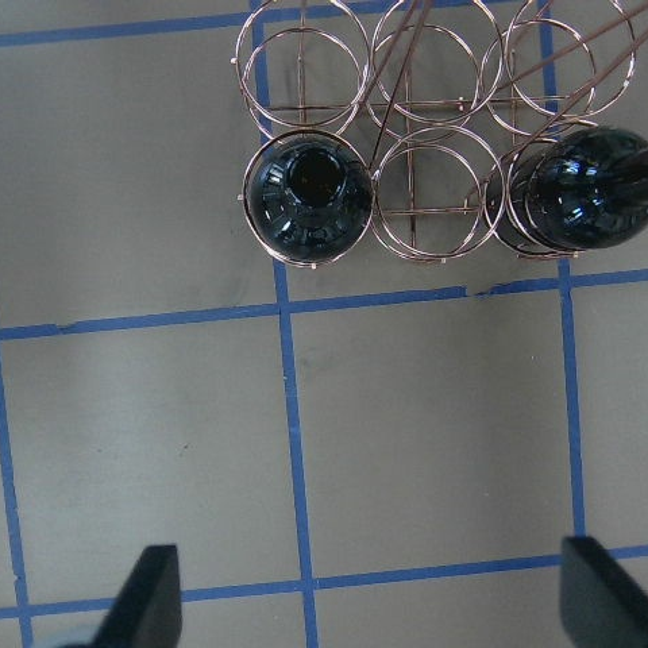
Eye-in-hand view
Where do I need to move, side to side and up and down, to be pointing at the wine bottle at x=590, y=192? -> 14 centimetres to the right, 11 centimetres up.
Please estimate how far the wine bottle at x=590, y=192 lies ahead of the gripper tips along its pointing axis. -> 20 centimetres.
